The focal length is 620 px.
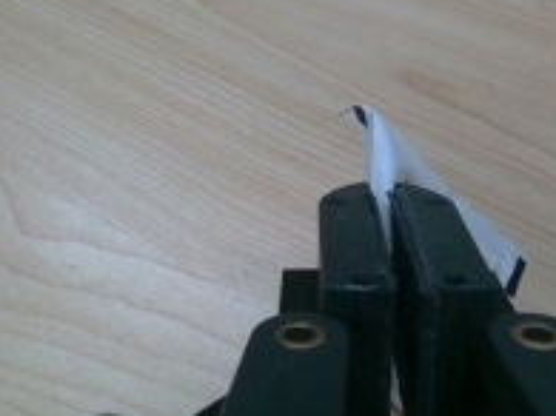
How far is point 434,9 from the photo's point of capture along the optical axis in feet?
0.716

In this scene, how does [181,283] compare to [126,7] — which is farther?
[126,7]

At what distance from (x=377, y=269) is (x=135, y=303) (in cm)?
10.9

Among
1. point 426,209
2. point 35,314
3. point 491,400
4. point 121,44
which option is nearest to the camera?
point 491,400

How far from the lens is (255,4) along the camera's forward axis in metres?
0.229

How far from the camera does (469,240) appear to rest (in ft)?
0.282

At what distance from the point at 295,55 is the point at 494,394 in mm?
166

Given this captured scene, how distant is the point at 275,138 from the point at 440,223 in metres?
0.112

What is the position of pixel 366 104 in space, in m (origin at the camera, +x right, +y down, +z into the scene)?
(0.029, -0.034, 0.201)

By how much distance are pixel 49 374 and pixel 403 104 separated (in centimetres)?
13.1

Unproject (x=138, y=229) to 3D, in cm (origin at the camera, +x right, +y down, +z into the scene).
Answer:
(-4.1, 0.6, 18.6)

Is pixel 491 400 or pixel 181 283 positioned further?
pixel 181 283

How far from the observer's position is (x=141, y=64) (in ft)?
0.718

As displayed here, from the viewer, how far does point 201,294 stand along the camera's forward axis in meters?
0.174

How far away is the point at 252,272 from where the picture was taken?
17.5 centimetres

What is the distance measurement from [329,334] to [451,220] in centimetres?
3.2

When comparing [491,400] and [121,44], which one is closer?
[491,400]

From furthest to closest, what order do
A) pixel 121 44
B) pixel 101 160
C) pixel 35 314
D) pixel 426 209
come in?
1. pixel 121 44
2. pixel 101 160
3. pixel 35 314
4. pixel 426 209

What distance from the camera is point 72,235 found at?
0.615ft

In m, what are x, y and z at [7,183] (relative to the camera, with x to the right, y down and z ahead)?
(-0.084, -0.008, 0.199)

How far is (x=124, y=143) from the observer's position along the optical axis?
202 millimetres

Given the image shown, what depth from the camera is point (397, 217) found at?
0.313ft
